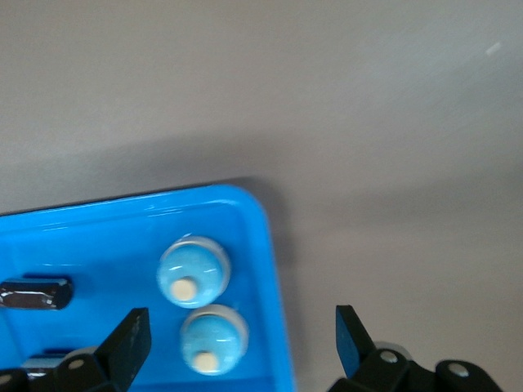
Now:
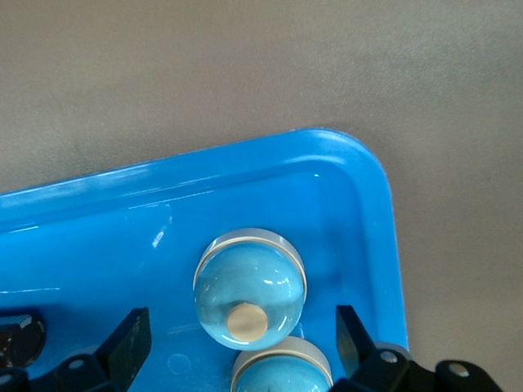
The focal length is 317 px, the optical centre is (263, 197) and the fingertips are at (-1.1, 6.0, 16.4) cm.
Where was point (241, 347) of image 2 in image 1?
[182, 305]
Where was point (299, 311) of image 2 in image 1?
[219, 286]
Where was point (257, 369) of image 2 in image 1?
[196, 322]
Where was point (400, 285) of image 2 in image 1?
[274, 275]
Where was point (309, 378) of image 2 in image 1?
[226, 329]
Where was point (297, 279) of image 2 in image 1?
[218, 267]
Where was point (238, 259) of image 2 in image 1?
[183, 254]
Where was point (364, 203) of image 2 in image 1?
[251, 228]
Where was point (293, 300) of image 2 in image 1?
[214, 279]
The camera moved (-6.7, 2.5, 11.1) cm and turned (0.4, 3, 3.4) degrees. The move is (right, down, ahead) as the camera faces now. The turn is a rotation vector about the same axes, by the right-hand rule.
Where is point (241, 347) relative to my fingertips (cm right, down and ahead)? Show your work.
Match in image 1: (182, 305)
Lens distortion: small
With the camera's turn undone = (182, 305) rotated by (-0.4, -3, -3.4) degrees = (171, 314)
Shift in x = 171 − 241 = -70 px
Pixels from centre = 171 − 263 = -92 px
Depth = (focal length × move right − pixels from centre × move ahead) / shift = (317 × (-6.7) − (-92) × 11.1) / (-70) = (-2123.9 − (-1021.2)) / (-70) = -1102.7 / (-70) = 15.8 cm
Right of the camera = (x − centre x) × depth / focal length = (241 − 263) × 15.8 / 317 = -1.1 cm
Down from the camera = (y − centre y) × depth / focal length = (347 − 197) × 15.8 / 317 = 7.5 cm
From the fingertips = (right, down, depth) − fingertips = (-1.1, 7.5, 15.8) − (-1.1, 6.0, 16.4) = (0.0, 1.5, -0.6) cm
Between the fingers? maybe
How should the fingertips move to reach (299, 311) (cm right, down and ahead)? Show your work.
Match in image 1: (219, 286)
Lens distortion: small
With the camera's turn undone = (219, 286) rotated by (-0.4, -3, -3.4) degrees = (207, 292)
Shift in x = 207 − 299 = -92 px
Pixels from centre = 207 − 263 = -56 px
Depth = (focal length × move right − pixels from centre × move ahead) / shift = (317 × (-6.7) − (-56) × 11.1) / (-92) = (-2123.9 − (-621.6)) / (-92) = -1502.3 / (-92) = 16.3 cm
Right of the camera = (x − centre x) × depth / focal length = (299 − 263) × 16.3 / 317 = 1.9 cm
Down from the camera = (y − centre y) × depth / focal length = (311 − 197) × 16.3 / 317 = 5.9 cm
From the fingertips = (right, down, depth) − fingertips = (1.9, 5.9, 16.3) − (-1.1, 6.0, 16.4) = (3.0, -0.1, -0.1) cm
Between the fingers? maybe
